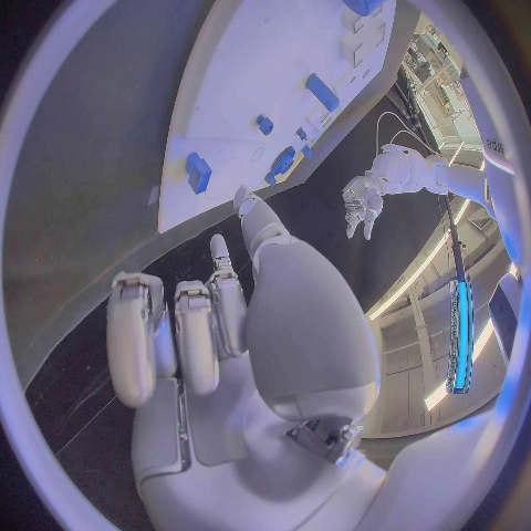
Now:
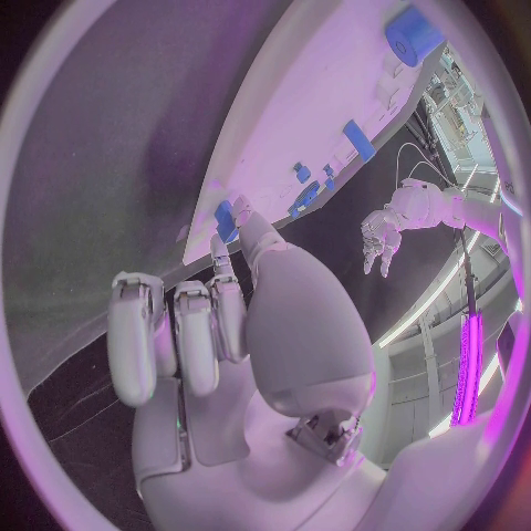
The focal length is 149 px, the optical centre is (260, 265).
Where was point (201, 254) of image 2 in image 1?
[176, 222]
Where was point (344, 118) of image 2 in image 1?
[305, 71]
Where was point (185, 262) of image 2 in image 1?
[160, 231]
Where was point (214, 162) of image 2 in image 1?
[175, 117]
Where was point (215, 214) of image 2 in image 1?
[183, 173]
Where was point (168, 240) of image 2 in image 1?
[140, 203]
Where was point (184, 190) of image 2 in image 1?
[150, 148]
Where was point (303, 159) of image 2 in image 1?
[265, 112]
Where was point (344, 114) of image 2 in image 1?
[304, 67]
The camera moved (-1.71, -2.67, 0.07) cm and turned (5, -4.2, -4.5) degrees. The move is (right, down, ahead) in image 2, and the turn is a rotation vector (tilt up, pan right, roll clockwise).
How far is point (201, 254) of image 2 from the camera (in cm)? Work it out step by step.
In image 1: (176, 222)
Lens distortion: too large to triangulate
Estimated depth: about 18.7 cm
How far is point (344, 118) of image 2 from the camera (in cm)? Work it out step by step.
In image 1: (305, 71)
Lens distortion: too large to triangulate
Estimated depth: about 9.9 cm
